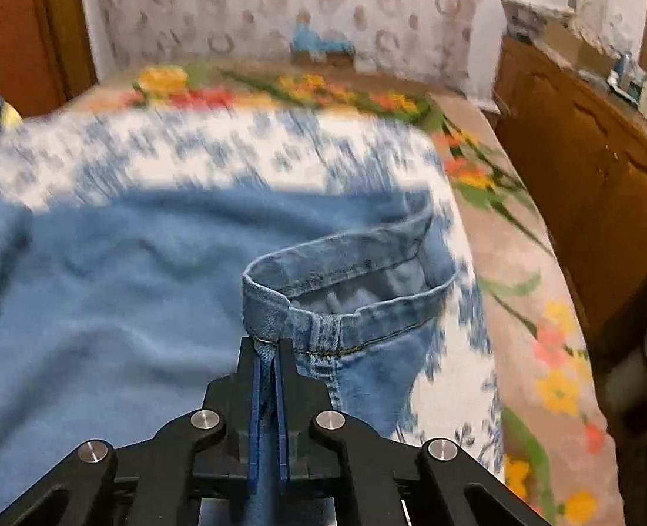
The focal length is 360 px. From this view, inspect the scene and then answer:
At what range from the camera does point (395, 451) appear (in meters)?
0.07

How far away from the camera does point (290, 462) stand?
0.07 meters

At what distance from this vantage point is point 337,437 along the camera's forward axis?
71 millimetres

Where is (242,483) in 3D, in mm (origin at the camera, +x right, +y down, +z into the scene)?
(-14, 42, 61)

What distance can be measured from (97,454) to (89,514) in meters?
0.01

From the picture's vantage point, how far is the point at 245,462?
65 mm

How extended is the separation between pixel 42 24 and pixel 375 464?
4.990 ft

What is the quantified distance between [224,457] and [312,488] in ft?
0.06

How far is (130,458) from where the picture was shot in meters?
0.06

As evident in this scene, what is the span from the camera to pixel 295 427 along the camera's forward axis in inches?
3.00

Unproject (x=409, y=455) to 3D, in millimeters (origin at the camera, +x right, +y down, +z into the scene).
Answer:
(19, 39, 70)

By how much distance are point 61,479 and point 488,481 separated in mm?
79

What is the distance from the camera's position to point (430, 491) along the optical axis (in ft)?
0.20

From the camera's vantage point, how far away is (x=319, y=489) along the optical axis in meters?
0.07

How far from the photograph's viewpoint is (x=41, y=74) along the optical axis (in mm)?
927

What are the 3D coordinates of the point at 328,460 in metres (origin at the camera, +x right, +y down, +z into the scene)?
(0.002, 0.039, 0.068)
